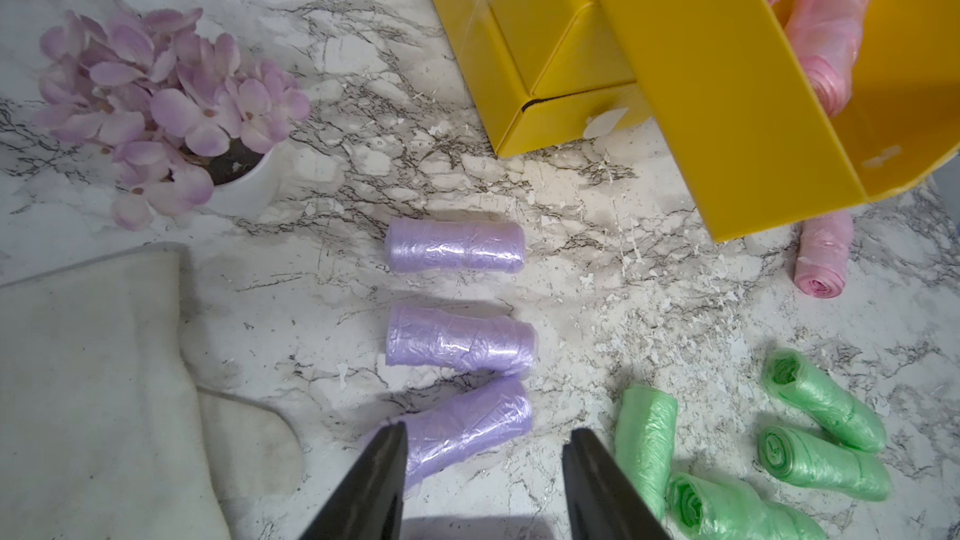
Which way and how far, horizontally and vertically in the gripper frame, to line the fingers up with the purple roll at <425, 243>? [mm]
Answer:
left by 39 mm, then down by 27 mm
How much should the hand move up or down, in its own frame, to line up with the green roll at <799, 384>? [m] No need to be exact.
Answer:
down by 0.15 m
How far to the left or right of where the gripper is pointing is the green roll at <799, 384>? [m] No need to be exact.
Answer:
right by 0.27 m
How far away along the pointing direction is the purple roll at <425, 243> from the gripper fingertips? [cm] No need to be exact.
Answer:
16 cm
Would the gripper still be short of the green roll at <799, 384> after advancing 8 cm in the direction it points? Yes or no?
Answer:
yes
